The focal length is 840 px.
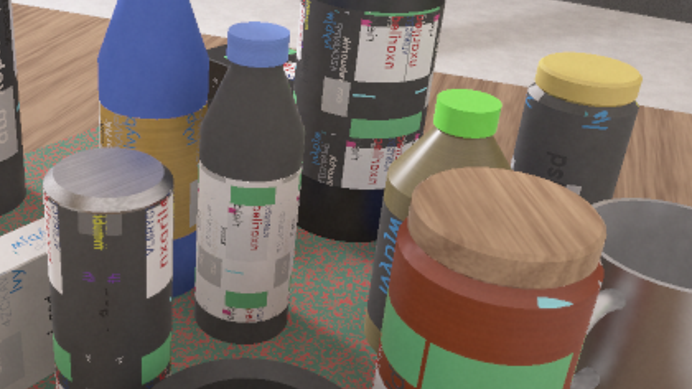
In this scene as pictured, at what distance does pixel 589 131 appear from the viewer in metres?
0.529

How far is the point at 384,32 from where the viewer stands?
1.630 feet

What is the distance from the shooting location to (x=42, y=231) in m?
0.395

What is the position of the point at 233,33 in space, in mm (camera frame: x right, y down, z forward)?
(-53, -76, 392)

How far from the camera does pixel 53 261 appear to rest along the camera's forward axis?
1.074ft

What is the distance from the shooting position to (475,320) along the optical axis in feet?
1.060

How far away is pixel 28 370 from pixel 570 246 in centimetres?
25.7

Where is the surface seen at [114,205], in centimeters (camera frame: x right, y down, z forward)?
(-8.8, 0.4, 31.0)

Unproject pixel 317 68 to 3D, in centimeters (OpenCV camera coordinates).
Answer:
(-1.8, -7.7, 51.9)

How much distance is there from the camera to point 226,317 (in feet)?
1.463

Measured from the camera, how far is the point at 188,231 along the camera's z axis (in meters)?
0.470

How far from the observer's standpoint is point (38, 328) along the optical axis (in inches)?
15.43

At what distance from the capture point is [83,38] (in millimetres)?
878
